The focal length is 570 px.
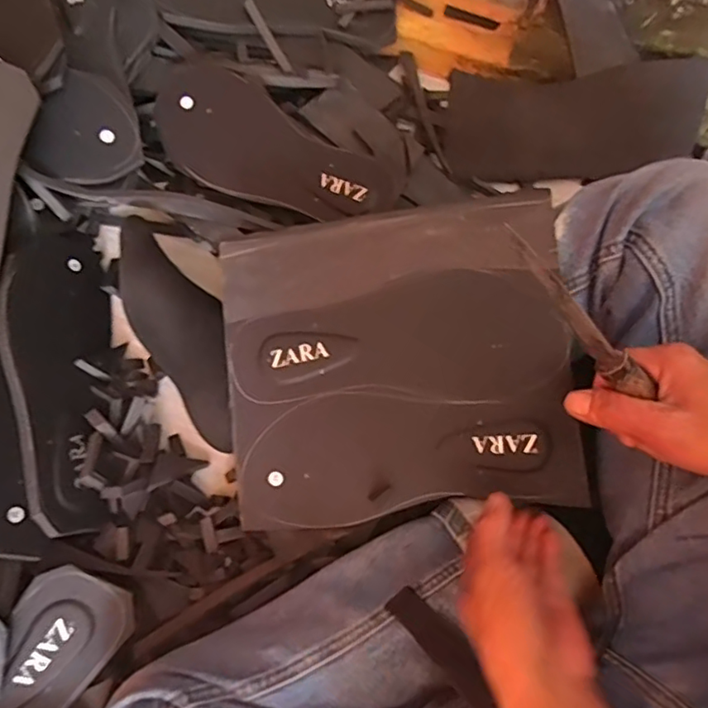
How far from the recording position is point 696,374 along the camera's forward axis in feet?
1.08

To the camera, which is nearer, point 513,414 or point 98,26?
point 513,414

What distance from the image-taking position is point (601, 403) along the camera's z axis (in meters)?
0.35

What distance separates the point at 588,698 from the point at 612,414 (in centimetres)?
15.3

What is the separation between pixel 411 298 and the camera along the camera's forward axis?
1.429 feet

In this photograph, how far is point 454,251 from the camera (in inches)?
16.98

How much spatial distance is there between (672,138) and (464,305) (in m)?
0.32

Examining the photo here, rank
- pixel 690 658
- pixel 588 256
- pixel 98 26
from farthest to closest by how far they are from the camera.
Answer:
pixel 98 26
pixel 588 256
pixel 690 658

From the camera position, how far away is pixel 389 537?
1.466ft

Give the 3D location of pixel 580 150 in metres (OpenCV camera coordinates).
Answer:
(0.226, -0.203, 0.572)

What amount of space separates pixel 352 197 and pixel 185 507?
312mm

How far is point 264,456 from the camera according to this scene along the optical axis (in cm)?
45.1

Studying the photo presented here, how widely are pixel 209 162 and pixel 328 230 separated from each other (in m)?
0.17

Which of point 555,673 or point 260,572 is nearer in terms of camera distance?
point 555,673

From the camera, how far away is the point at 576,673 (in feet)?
1.00

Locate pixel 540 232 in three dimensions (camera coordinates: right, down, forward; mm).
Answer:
(138, -90, 423)

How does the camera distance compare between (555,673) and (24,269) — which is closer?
(555,673)

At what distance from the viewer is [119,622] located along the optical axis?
41.4 centimetres

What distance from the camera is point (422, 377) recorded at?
437 mm

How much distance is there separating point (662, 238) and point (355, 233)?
0.703 ft

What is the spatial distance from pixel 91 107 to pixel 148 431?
11.50 inches

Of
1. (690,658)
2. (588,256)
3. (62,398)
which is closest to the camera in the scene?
(690,658)

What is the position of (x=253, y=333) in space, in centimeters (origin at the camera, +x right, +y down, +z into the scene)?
(-7.9, -1.6, 45.1)
